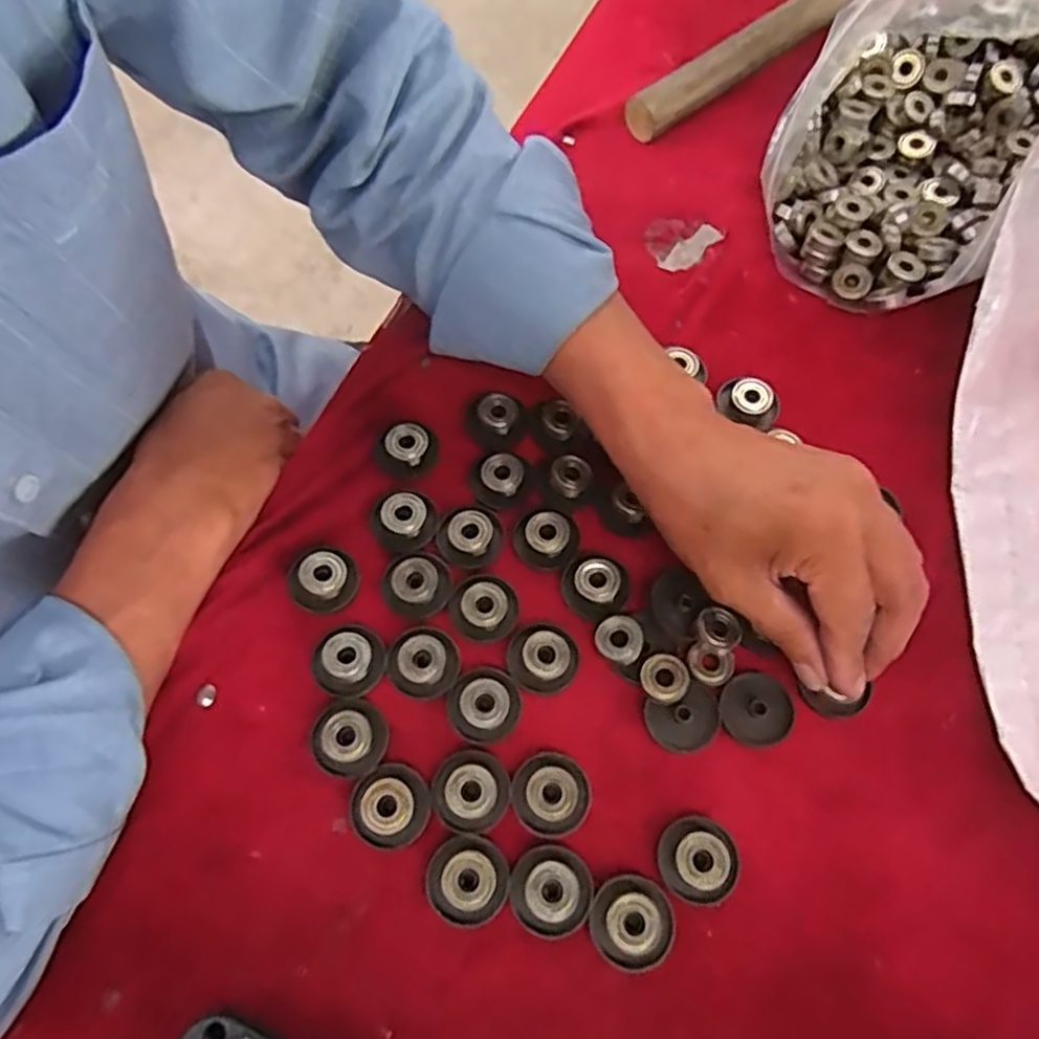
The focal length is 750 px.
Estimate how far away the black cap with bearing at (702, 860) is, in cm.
30.7
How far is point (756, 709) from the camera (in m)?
0.333
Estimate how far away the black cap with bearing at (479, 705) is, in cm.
33.3
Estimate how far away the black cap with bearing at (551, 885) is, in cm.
30.0
